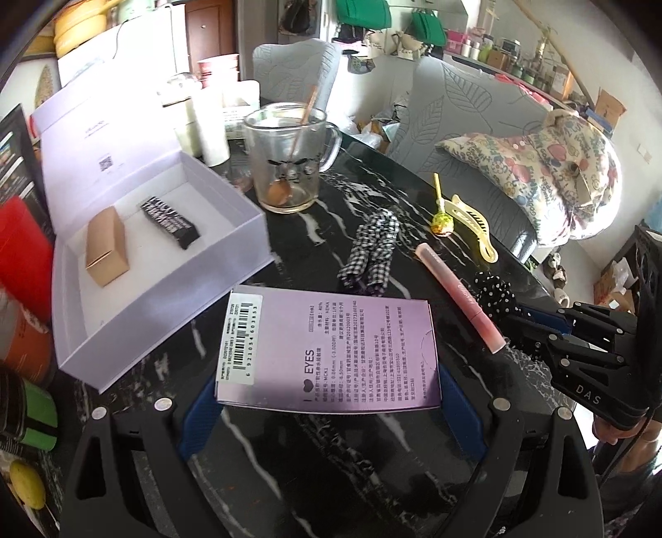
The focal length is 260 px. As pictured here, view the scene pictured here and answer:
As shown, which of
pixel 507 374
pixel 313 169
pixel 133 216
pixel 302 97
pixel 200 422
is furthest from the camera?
pixel 302 97

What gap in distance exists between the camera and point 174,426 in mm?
60

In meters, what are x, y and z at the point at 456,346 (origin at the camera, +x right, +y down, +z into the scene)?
(0.110, 0.058, 0.197)

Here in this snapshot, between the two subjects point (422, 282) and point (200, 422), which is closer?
point (200, 422)

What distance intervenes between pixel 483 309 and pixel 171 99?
0.487 meters

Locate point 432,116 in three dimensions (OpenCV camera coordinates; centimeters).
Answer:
(22.4, -35.7, 43.9)

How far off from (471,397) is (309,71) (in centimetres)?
73.3

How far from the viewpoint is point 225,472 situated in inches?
5.08

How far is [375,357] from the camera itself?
0.096 meters

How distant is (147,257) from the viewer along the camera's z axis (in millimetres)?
231

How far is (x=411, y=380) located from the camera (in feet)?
0.304

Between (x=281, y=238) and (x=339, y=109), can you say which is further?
(x=339, y=109)

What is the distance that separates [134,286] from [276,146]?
203 mm

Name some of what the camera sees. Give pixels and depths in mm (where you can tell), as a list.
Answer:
- lollipop [441,222]: 260 mm
- checkered scrunchie [370,253]: 231 mm
- glass mug [286,162]
- black bar [170,222]: 238 mm
- white box [174,298]: 171 mm
- tan carton [106,253]

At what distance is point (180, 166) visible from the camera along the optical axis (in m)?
0.292

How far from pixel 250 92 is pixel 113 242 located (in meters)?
0.357

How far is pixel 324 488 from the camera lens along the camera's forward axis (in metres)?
0.129

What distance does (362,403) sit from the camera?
0.281ft
